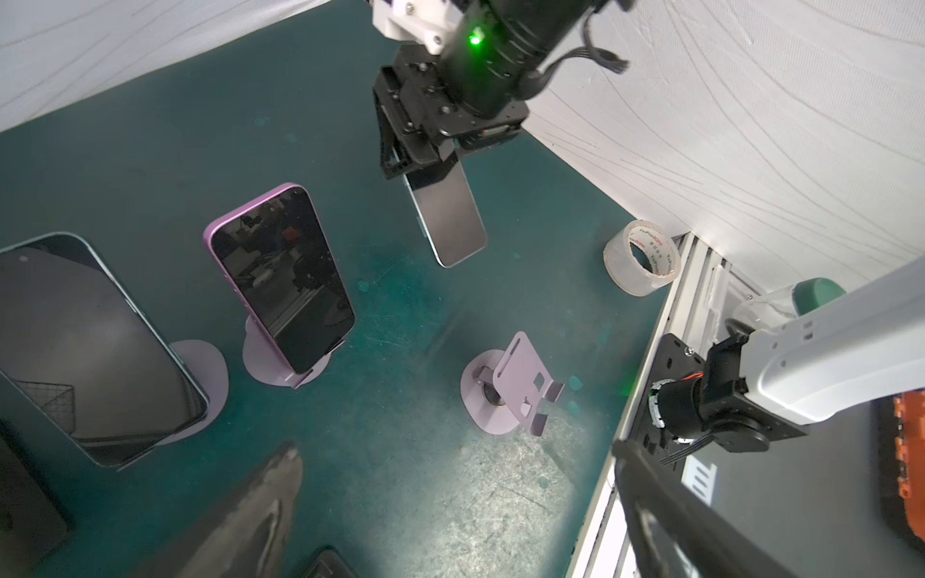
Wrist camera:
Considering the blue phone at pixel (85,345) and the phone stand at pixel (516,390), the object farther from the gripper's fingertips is the blue phone.
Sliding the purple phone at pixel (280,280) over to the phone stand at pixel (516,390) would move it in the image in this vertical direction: down.
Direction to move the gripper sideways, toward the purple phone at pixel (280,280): left.
